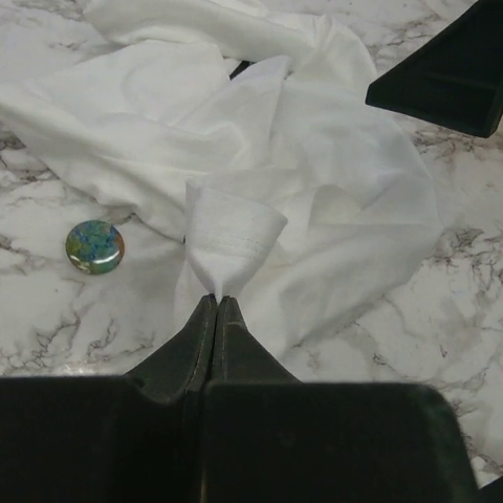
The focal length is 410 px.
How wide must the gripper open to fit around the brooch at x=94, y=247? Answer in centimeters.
~4.4 centimeters.
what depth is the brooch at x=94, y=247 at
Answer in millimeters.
~316 millimeters.
